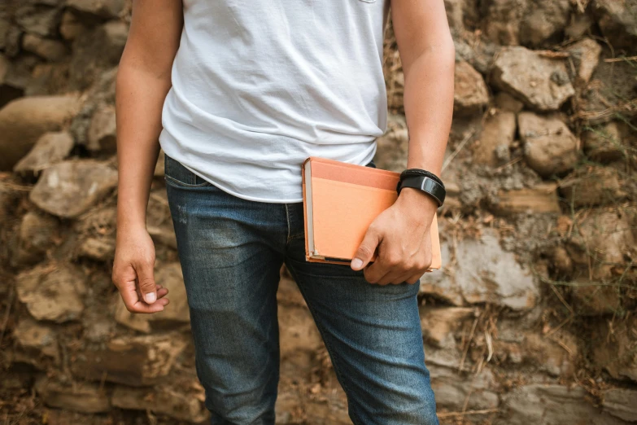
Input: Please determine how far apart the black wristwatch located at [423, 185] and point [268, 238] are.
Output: 25.4 cm
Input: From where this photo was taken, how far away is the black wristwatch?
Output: 87.1 cm
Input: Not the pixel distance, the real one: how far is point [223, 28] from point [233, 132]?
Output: 15.6 cm
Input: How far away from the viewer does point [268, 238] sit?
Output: 96.0 cm
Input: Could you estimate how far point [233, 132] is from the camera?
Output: 91.1 cm
